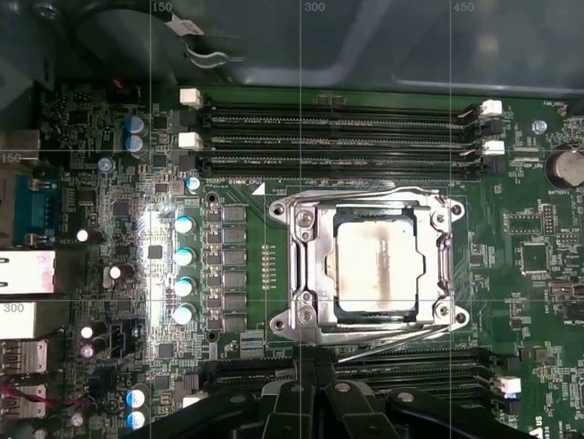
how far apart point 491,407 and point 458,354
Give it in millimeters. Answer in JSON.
{"value_mm": 29}

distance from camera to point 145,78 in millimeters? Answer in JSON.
{"value_mm": 175}

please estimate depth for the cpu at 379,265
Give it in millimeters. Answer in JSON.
{"value_mm": 178}

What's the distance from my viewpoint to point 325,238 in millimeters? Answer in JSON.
{"value_mm": 177}

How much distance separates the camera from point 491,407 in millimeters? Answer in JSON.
{"value_mm": 176}

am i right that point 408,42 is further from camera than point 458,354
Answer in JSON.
{"value": false}

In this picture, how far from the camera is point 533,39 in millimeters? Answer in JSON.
{"value_mm": 149}

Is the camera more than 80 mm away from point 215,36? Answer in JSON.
{"value": true}

